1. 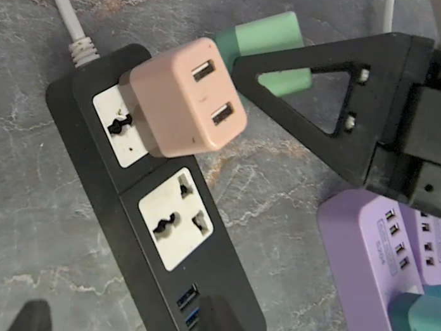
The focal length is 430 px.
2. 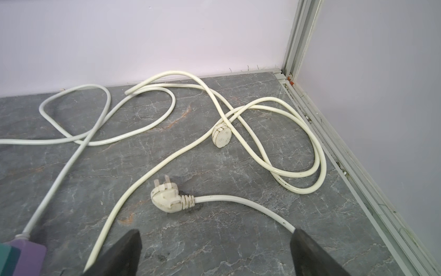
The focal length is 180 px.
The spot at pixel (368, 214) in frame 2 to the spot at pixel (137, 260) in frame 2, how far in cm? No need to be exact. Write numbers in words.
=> Twenty-eight centimetres.
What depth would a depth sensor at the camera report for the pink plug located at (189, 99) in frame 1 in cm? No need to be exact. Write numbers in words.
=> Seventeen centimetres.
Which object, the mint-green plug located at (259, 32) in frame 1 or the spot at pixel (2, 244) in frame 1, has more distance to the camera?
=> The mint-green plug located at (259, 32) in frame 1.
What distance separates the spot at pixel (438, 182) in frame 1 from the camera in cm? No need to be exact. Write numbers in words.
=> Twenty centimetres.
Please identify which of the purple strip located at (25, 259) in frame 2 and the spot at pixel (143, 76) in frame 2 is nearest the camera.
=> The purple strip located at (25, 259) in frame 2.
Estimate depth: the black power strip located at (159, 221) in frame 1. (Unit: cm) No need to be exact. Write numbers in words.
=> Twenty-one centimetres.
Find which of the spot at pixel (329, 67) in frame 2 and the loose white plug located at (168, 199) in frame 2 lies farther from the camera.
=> The spot at pixel (329, 67) in frame 2.
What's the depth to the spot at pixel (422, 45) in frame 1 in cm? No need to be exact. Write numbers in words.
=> Twenty-one centimetres.
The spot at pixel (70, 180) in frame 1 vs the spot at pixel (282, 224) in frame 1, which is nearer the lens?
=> The spot at pixel (70, 180) in frame 1.
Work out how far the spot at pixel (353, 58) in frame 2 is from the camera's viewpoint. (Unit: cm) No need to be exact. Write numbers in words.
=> Thirty-two centimetres.
